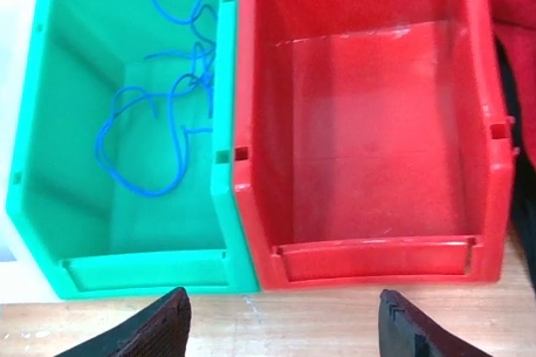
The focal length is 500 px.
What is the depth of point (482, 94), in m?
0.217
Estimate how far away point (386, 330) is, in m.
0.130
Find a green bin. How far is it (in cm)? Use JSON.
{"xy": [91, 222], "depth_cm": 30.6}
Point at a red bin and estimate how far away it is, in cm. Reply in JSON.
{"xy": [373, 149], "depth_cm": 30.2}
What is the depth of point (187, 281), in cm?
27.0
